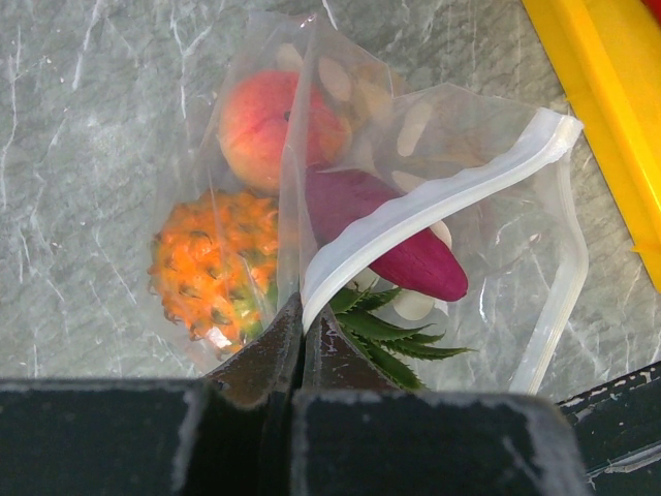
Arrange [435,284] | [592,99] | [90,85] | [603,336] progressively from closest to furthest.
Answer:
[435,284]
[592,99]
[90,85]
[603,336]

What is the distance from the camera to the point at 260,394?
71 millimetres

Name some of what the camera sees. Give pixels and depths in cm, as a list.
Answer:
- whitish zipper strip (431,202): 12.5 cm
- orange pineapple (214,264): 24.7 cm

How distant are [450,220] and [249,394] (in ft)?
0.96

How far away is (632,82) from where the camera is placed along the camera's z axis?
33.5 centimetres

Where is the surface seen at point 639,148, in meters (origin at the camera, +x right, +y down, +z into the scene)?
(0.194, -0.063, 0.278)

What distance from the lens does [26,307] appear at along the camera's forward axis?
335 millimetres

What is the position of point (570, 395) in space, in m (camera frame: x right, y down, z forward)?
(0.193, 0.119, 0.356)

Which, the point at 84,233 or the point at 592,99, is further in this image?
the point at 84,233

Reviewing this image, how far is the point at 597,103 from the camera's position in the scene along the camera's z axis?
0.975 ft

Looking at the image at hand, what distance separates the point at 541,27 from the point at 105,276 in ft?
1.21

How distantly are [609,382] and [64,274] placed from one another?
43.7 centimetres

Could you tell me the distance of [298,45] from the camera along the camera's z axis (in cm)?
32.4

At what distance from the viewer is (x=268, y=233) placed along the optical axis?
0.799 feet

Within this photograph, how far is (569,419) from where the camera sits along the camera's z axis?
0.36 m

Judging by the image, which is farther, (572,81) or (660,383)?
(660,383)

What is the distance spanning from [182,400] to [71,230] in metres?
0.35

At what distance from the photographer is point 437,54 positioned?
1.083 ft
